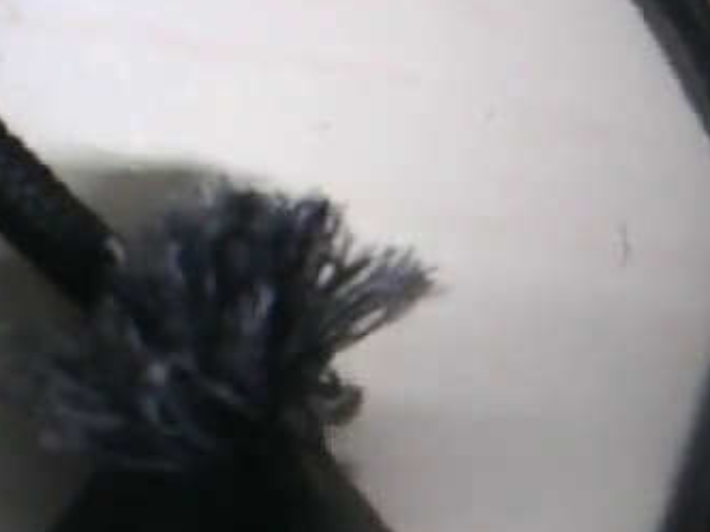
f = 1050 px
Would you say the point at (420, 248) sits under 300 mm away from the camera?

yes

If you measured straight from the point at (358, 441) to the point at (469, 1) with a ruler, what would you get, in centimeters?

The segment joining the point at (358, 441) and the point at (469, 1) has a length of 6.1 cm.

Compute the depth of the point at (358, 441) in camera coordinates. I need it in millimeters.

In camera coordinates, the point at (358, 441) has a depth of 148 mm.

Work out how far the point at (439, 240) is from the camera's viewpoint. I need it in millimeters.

The range from the camera to the point at (439, 240) is 149 mm.

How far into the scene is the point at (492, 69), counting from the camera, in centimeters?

The range from the camera to the point at (492, 69) is 14.7 cm.

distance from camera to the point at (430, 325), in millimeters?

From the lens, the point at (430, 325) is about 152 mm away.

